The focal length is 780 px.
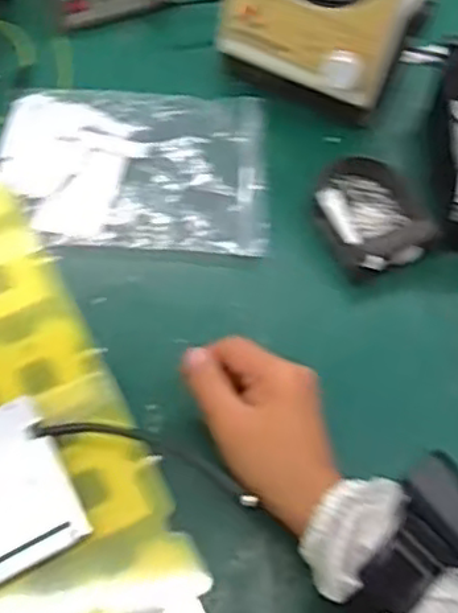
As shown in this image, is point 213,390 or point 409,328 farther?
point 409,328

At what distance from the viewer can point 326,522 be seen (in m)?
0.486

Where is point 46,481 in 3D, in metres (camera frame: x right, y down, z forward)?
(-0.091, 0.087, 0.395)

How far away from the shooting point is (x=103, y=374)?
0.438 m

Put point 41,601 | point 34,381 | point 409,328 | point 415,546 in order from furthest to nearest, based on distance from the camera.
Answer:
point 409,328
point 415,546
point 34,381
point 41,601

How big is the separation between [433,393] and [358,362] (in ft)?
0.187

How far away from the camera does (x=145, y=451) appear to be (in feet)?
1.370

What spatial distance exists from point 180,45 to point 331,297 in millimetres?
281

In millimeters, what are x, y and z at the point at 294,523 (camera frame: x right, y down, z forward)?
(39, 131, 497)

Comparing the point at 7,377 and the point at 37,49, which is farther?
the point at 37,49

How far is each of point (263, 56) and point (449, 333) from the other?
275 mm

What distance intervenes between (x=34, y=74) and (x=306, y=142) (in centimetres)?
26.3

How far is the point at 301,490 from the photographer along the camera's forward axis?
1.631ft

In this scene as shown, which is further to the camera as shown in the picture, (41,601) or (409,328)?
(409,328)

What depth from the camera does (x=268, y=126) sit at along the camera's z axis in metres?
0.676

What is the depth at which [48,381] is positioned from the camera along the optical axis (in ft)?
1.410

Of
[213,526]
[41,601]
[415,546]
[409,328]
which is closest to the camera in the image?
[41,601]

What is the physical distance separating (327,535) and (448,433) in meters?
0.146

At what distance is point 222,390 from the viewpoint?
0.513 metres

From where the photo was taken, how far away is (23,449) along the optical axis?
402 millimetres

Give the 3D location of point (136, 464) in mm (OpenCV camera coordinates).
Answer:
(-48, 81, 413)

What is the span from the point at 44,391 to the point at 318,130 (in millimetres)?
374

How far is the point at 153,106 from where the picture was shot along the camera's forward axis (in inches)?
27.19
